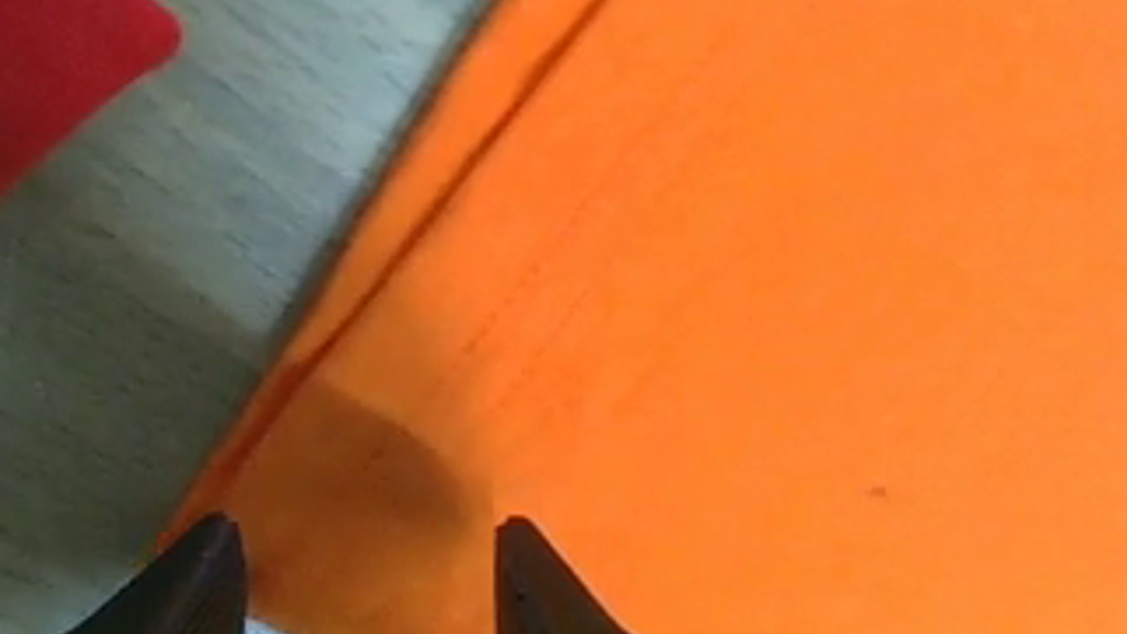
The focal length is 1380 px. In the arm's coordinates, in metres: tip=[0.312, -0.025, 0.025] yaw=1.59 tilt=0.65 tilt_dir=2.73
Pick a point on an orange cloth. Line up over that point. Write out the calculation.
Orange cloth: pixel (950, 232)
Going straight down, the gripper lands at: (341, 525)
Offset right in the picture ≈ 0.078 m
Offset up in the picture ≈ 0.031 m
Picture right, in the arm's axes = (cos(yaw), sin(yaw)) = (cos(1.59), sin(1.59)) = (-0.019, 1.000)
Picture up, in the arm's axes = (-sin(yaw), cos(yaw)) = (-1.000, -0.019)
Move = offset right × picture right + offset up × picture up = 0.078 × (-0.019, 1.000) + 0.031 × (-1.000, -0.019) = (-0.032, 0.077) m
New position = tip + move = (0.312, -0.025) + (-0.032, 0.077) = (0.280, 0.052) m
Length of the move = √((-0.032)² + 0.077²) = 0.083 m
Lined up to begin with (within 0.02 m)? 0.083 ≥ 0.02, so no
